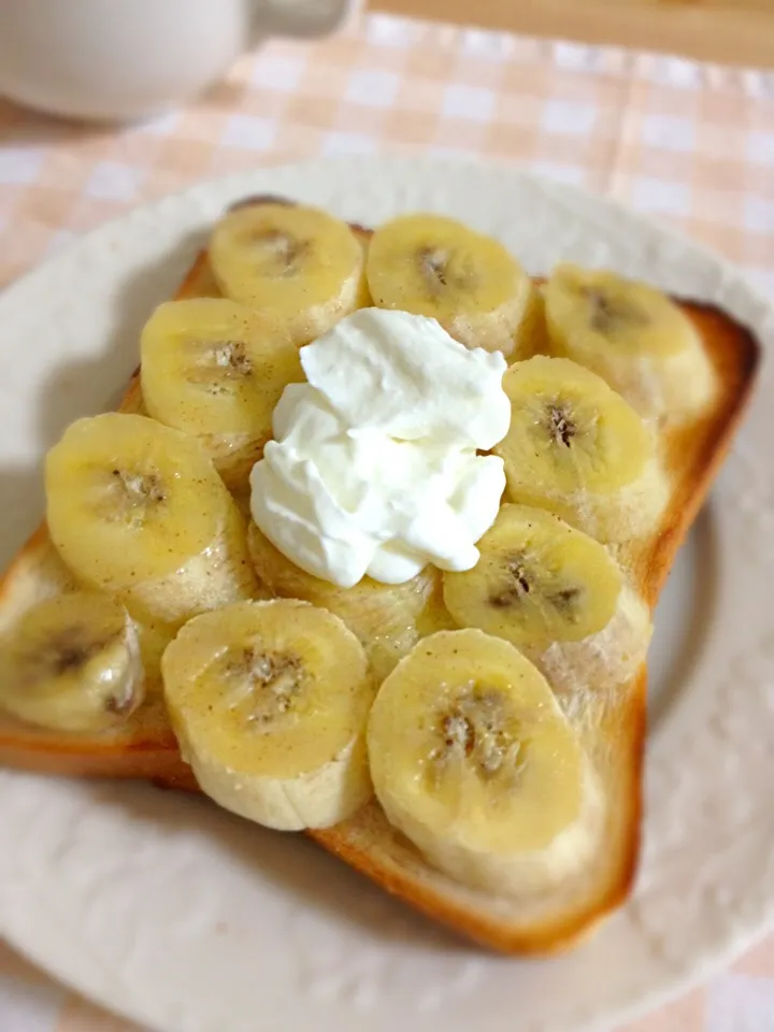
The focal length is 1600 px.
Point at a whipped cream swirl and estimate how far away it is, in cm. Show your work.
Location: (384, 453)
Edge pixels: (321, 577), (444, 330)
Apparent size = √((444 - 321)² + (577 - 330)²) = 276 px
Actual size ≈ 4.5 cm
Distance from the camera = focal length × actual size / apparent size = 1600 × 4.5 / 276 = 26.1 cm
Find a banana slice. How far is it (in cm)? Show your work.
Location: (484, 767)
Edge pixels: (413, 650), (555, 883)
Apparent size = √((555 - 413)² + (883 - 650)²) = 273 px
Actual size ≈ 4.0 cm
Distance from the camera = focal length × actual size / apparent size = 1600 × 4.0 / 273 = 23.4 cm
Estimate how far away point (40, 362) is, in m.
0.303
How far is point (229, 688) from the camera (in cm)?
24.2
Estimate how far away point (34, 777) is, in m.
0.250
